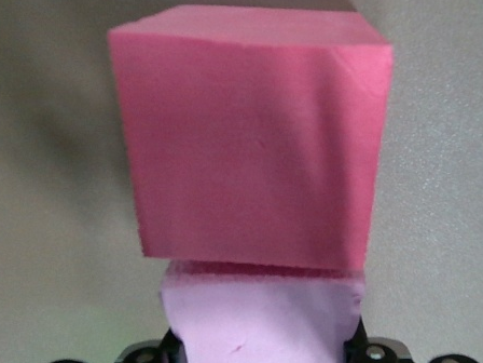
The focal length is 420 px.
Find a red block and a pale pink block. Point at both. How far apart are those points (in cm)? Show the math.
Red block: pixel (252, 155), depth ~ 9.8 cm
Pale pink block: pixel (259, 332), depth ~ 12.0 cm
Difference across the image ~ 5.1 cm
Depth difference = 12.0 - 9.8 = 2.2 cm
Total distance = sqrt(difference across the image**2 + depth difference**2) = sqrt(5.1**2 + 2.2**2) = 5.6 cm
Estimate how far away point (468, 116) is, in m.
0.154
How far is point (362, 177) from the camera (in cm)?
10.0
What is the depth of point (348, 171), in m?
0.100
